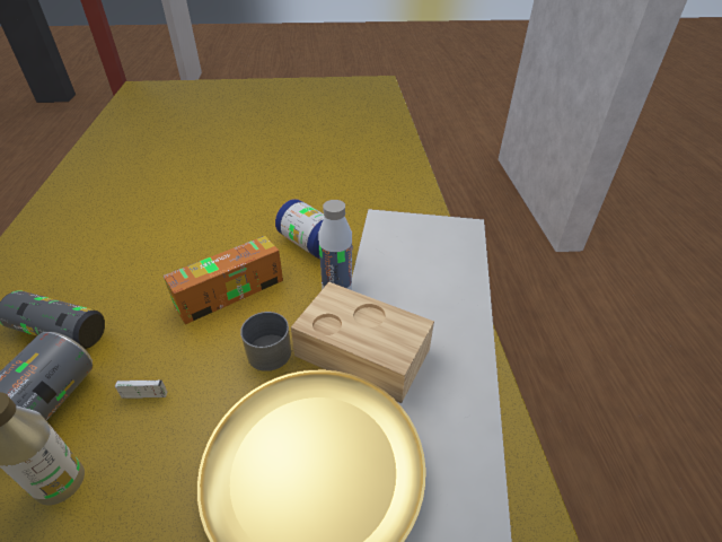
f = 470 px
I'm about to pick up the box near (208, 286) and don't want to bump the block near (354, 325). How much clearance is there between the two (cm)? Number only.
10
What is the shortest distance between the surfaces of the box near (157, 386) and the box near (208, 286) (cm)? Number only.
11
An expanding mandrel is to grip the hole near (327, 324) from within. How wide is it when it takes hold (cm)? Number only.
4
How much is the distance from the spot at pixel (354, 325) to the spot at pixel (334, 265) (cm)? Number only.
11
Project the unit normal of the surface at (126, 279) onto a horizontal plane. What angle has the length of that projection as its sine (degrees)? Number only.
0
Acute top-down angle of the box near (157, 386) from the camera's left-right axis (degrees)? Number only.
2
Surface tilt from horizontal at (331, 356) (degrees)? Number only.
90
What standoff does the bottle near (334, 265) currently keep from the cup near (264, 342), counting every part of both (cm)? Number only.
10
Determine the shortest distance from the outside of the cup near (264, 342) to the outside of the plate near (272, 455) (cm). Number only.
3
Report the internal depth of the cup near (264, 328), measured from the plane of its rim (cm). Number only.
4
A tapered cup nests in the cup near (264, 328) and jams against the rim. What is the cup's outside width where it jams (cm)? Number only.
6
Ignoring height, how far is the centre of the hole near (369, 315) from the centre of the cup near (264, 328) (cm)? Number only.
14
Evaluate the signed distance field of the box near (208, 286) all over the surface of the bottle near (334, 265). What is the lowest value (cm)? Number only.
6
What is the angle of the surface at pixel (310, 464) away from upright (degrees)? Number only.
90
